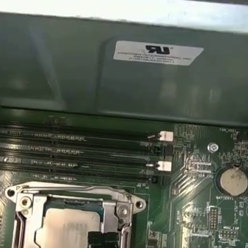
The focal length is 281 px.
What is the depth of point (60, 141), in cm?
20.6
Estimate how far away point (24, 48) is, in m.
0.110
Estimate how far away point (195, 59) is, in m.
0.103
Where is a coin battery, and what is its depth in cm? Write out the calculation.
Location: (232, 180)
Edges: (220, 169), (244, 193)
Span in pixels = sqrt((244 - 220)**2 + (193 - 169)**2) = 34 px
True span ~ 2.3 cm
Depth = focal length * true span / span in pixels = 281 * 2.3 / 34 = 19.0 cm
